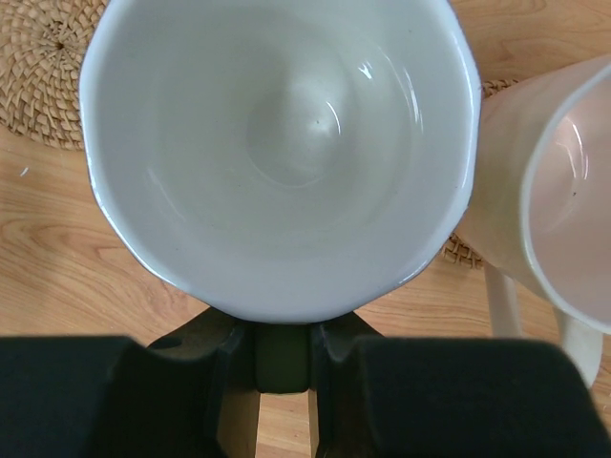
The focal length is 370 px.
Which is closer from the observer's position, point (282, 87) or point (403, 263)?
point (403, 263)

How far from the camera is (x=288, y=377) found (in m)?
0.094

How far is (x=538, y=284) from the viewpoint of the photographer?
11.2 cm

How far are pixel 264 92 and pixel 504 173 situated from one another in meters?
0.078

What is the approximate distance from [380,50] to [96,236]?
0.618 ft

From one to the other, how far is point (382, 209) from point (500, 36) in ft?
0.492

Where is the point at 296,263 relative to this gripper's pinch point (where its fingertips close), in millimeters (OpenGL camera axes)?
(5, 10, 57)

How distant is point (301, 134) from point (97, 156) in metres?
0.057

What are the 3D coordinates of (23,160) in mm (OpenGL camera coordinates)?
(-153, 36, -202)

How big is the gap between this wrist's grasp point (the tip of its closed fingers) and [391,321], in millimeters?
98

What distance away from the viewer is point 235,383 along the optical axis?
0.067 m

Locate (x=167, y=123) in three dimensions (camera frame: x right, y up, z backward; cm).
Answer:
(-3.3, 2.5, -9.0)

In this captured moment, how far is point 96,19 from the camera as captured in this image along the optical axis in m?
0.180

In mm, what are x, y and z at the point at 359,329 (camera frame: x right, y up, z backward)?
(13, -23, -84)

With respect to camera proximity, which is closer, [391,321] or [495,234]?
[495,234]

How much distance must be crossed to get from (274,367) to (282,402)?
0.157 m

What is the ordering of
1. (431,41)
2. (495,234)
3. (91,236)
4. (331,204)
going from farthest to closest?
(91,236)
(495,234)
(331,204)
(431,41)

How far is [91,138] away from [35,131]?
0.157 m

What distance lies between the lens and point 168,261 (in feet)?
0.268

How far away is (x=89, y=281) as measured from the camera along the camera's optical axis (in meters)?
0.217

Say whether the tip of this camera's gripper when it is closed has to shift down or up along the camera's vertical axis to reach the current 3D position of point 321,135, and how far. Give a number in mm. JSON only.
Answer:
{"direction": "up", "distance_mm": 47}

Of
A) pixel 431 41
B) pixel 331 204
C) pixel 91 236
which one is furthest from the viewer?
pixel 91 236

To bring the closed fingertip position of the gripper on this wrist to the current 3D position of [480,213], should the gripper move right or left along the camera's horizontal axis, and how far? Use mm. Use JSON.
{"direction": "right", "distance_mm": 71}

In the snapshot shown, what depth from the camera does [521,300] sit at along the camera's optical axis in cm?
21.5

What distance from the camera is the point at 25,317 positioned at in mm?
222

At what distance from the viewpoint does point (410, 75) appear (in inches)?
3.45

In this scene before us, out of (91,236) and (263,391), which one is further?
(91,236)
